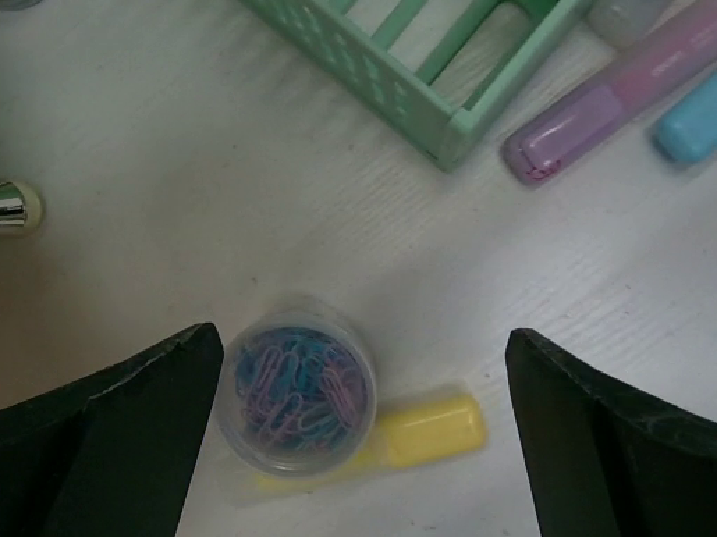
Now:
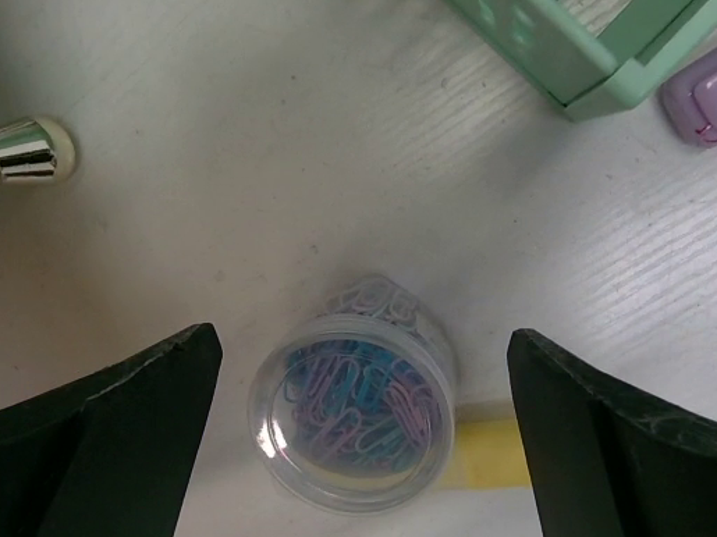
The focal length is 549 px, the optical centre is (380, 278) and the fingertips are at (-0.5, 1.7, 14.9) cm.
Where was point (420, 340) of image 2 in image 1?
[348, 332]
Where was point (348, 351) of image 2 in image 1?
[289, 348]
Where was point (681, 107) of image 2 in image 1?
[516, 159]
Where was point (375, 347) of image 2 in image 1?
[310, 340]
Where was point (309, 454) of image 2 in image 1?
[258, 442]
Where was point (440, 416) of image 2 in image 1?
[366, 397]
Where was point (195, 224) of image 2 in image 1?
[149, 265]
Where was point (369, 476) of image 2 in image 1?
[310, 458]
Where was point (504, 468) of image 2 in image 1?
[421, 446]
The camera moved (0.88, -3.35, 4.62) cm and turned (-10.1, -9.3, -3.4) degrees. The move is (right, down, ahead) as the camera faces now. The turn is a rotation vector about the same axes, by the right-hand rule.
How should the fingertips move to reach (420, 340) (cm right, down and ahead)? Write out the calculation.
Match in image 1: (348, 332)
Lens distortion: small
With the camera's turn undone = (348, 332) rotated by (10.1, 9.3, 3.4) degrees = (437, 235)
Parallax in y = 235 − 340 = -105 px
Pixels from centre = 235 − 278 = -43 px
Depth = (focal length × move down − pixels from centre × move ahead) / parallax = (549 × (-3.35) − (-43) × 4.62) / (-105) = (-1839.15 − (-198.66)) / (-105) = -1640.49 / (-105) = 15.6 cm
Right of the camera = (x − centre x) × depth / focal length = (420 − 380) × 15.6 / 549 = 1.1 cm
Down from the camera = (y − centre y) × depth / focal length = (340 − 278) × 15.6 / 549 = 1.8 cm
Offset = (right, down, depth) − fingertips = (1.1, 1.8, 15.6) − (-0.5, 1.7, 14.9) = (1.6, 0.1, 0.7) cm
Between the fingers? yes
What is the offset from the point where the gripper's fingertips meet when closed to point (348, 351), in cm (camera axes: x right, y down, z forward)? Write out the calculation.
Match in image 1: (289, 348)
Lens distortion: small
With the camera's turn undone = (289, 348) rotated by (10.1, 9.3, 3.4) degrees = (378, 248)
Parallax in y = 248 − 351 = -103 px
Pixels from centre = 248 − 278 = -30 px
Depth = (focal length × move down − pixels from centre × move ahead) / parallax = (549 × (-3.35) − (-30) × 4.62) / (-103) = (-1839.15 − (-138.6)) / (-103) = -1700.55 / (-103) = 16.5 cm
Right of the camera = (x − centre x) × depth / focal length = (348 − 380) × 16.5 / 549 = -1.0 cm
Down from the camera = (y − centre y) × depth / focal length = (351 − 278) × 16.5 / 549 = 2.2 cm
Offset = (right, down, depth) − fingertips = (-1.0, 2.2, 16.5) − (-0.5, 1.7, 14.9) = (-0.5, 0.5, 1.6) cm
Between the fingers? maybe
